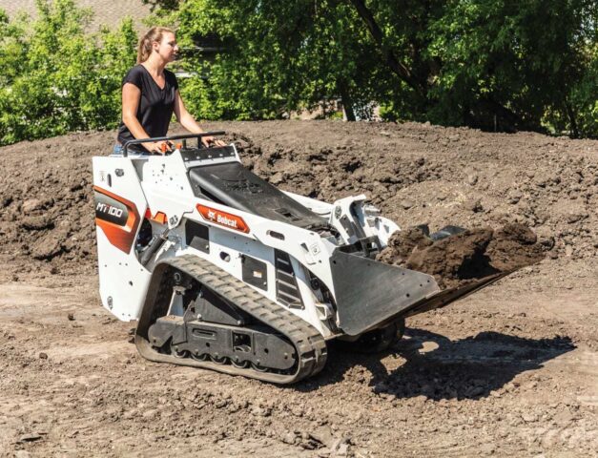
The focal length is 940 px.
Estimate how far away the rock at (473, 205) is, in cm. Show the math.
Endpoints: (464, 206), (482, 206)
Physical size ~ 21.5 cm
Apparent size = 482 - 464 = 18 px
Depth = focal length * physical size / apparent size = 940 * 21.5 / 18 = 1122.8 cm
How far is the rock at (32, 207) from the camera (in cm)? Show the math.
Endpoints: (21, 208), (44, 203)
Physical size ~ 30.5 cm
Apparent size = sqrt((44 - 21)**2 + (208 - 203)**2) = 24 px
Depth = focal length * physical size / apparent size = 940 * 30.5 / 24 = 1194.6 cm
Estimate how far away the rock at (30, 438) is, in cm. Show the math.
Endpoints: (18, 439), (42, 436)
Physical size ~ 13.9 cm
Apparent size = sqrt((42 - 18)**2 + (439 - 436)**2) = 24 px
Depth = focal length * physical size / apparent size = 940 * 13.9 / 24 = 544.4 cm
